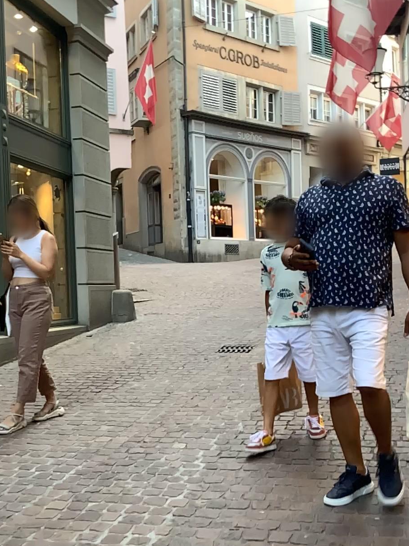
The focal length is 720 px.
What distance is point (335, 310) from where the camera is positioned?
3.23 m

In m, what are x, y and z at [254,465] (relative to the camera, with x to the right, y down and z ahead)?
(0.27, 1.03, 3.81)

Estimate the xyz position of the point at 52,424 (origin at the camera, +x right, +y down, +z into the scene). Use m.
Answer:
(-1.04, 1.04, 4.87)

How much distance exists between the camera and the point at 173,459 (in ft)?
13.2

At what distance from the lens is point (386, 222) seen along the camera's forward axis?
3.23 m

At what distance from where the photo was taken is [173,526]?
3071 mm

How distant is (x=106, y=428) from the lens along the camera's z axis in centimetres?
474

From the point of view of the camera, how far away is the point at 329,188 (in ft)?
11.1

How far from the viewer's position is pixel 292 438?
4.17 meters

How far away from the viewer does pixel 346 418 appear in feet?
11.0

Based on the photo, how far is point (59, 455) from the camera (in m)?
4.18

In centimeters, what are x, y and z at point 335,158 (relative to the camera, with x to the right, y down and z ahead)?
(61, -53, 337)
